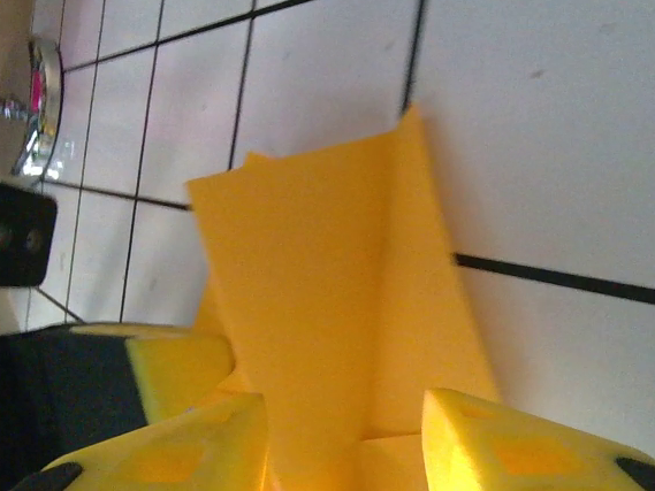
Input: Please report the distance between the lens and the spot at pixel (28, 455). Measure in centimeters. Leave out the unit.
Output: 16.3
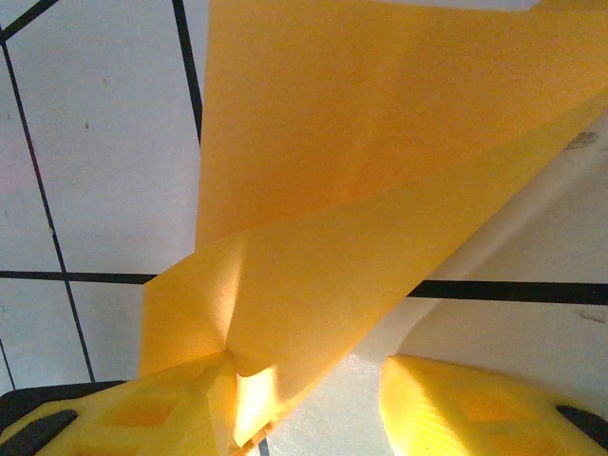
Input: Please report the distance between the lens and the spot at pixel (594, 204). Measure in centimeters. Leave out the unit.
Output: 6.2
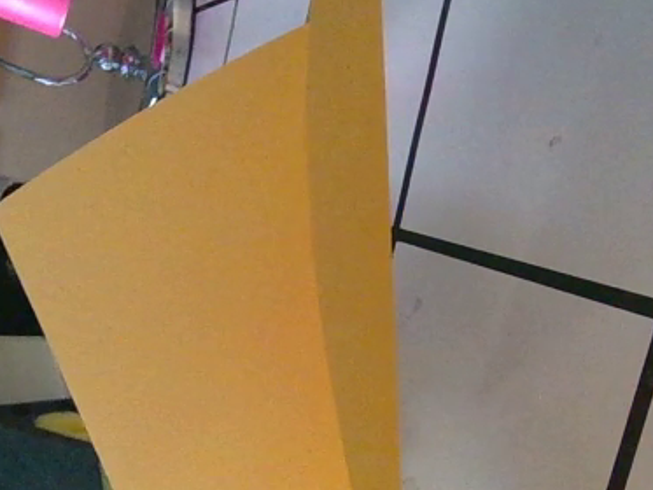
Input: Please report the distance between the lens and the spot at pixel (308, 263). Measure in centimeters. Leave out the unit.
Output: 10.2
